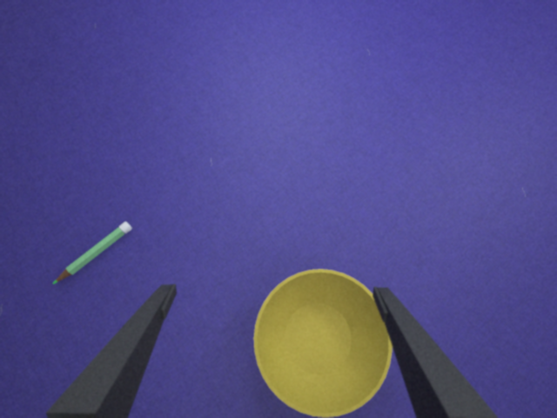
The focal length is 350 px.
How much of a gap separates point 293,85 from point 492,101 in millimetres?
253

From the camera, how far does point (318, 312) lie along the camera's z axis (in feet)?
1.172

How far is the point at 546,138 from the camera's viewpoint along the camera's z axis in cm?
43.6

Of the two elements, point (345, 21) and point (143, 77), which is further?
point (345, 21)

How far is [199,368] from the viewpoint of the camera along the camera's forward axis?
13.43 inches

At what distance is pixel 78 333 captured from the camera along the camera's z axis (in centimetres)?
34.8

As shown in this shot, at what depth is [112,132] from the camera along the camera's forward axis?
16.55 inches

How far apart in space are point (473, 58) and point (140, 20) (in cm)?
44.7

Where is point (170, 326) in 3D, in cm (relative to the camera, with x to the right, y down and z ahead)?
(-10.8, 11.7, 35.3)

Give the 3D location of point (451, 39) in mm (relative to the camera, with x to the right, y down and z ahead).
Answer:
(235, -230, 481)

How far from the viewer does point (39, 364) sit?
1.109ft

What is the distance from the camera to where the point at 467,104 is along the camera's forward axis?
1.469 ft

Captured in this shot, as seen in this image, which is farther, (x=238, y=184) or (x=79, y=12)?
(x=79, y=12)

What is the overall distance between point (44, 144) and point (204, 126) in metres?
0.186

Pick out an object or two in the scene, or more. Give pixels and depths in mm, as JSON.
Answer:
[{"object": "bowl", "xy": [322, 343], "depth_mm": 348}, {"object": "pencil", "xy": [94, 251], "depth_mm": 365}]

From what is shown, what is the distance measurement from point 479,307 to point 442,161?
0.168m

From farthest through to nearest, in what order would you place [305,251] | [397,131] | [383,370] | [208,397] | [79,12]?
[79,12] → [397,131] → [305,251] → [208,397] → [383,370]

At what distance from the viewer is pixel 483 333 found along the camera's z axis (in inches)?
14.14
